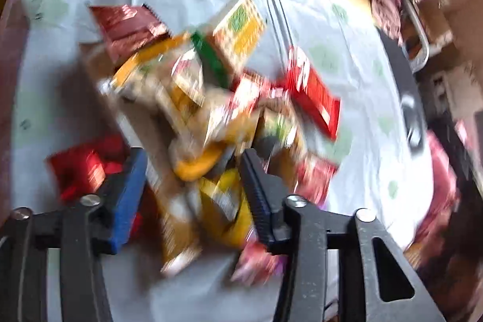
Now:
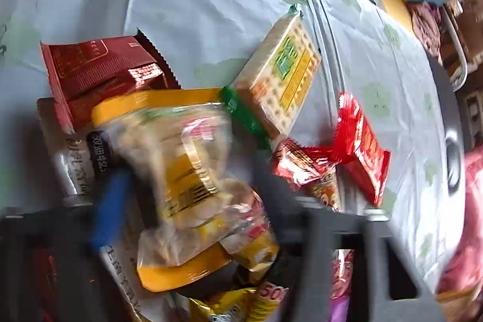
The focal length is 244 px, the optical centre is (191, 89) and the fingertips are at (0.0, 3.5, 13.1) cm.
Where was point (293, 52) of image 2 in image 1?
[244, 16]
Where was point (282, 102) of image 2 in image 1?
[235, 48]
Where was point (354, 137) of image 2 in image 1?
[302, 79]
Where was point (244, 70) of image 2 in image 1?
[210, 25]
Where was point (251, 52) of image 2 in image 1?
[216, 16]
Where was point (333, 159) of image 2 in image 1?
[287, 91]
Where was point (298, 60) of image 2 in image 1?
[248, 21]
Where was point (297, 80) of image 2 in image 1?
[247, 35]
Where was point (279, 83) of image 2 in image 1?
[233, 35]
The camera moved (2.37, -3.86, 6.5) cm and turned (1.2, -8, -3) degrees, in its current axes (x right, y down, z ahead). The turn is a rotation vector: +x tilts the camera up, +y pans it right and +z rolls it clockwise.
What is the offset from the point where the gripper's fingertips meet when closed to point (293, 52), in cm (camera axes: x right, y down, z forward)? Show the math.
In image 1: (244, 16)
Lens distortion: too large to triangulate
Depth by eye ≈ 16.0 cm
Right of the camera ≈ 7.2 cm
Down from the camera ≈ -2.6 cm
From the fingertips = (right, down, depth) - fingertips = (7.2, -2.6, 16.0) - (0.0, 3.5, 13.1) = (7.2, -6.1, 2.9) cm
Between the fingers? no
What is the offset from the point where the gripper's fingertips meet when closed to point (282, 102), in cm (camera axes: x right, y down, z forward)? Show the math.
In image 1: (235, 48)
Lens distortion: small
Without the rotation = (235, 48) rotated by (-1.2, 8, 3) degrees = (273, 55)
Disparity in y = 55 - 102 = -47 px
Pixels from centre = 55 - 89 = -34 px
Depth = (focal length · move down - pixels from centre · move ahead) / disparity = (244 · (-3.86) - (-34) · 6.5) / (-47) = (-941.84 - (-221)) / (-47) = -720.84 / (-47) = 15.3 cm
Right of the camera ≈ 6.0 cm
Down from the camera ≈ 0.9 cm
From the fingertips = (right, down, depth) - fingertips = (6.0, 0.9, 15.3) - (0.0, 3.5, 13.1) = (6.0, -2.6, 2.2) cm
Between the fingers? no
